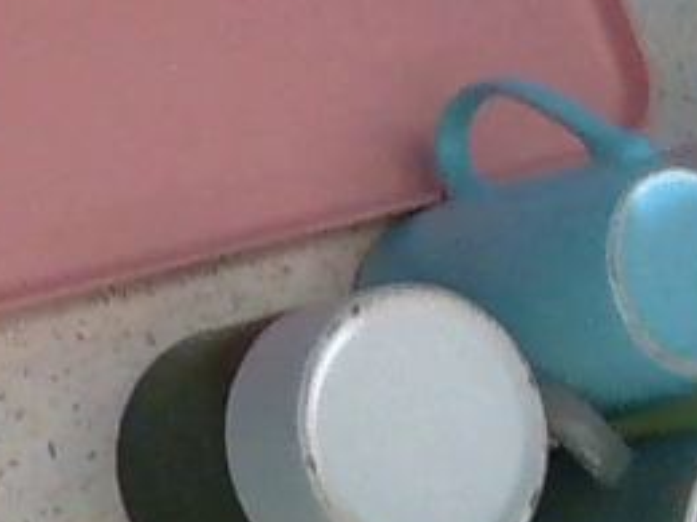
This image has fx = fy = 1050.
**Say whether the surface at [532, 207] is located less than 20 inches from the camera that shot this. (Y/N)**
Y.

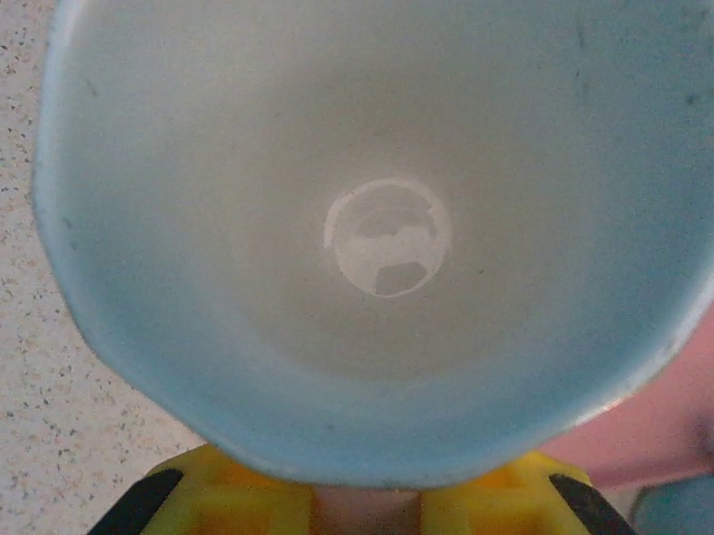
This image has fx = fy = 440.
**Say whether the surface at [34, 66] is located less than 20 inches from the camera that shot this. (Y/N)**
Y.

